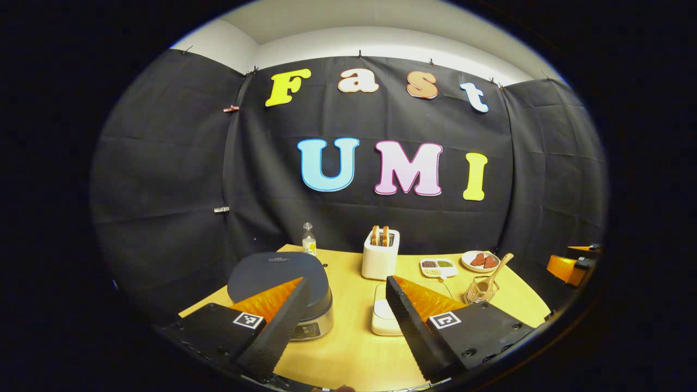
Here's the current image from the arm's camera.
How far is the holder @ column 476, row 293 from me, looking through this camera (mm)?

That's 319 millimeters.

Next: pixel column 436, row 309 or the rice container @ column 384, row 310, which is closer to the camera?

Pixel column 436, row 309, by the look of it.

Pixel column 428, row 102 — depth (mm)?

Around 756 millimeters.

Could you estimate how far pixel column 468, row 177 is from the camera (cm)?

Looks like 76.9 centimeters.

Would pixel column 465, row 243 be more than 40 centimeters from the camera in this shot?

Yes.

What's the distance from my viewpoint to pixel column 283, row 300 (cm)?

9.5 centimeters, roughly.

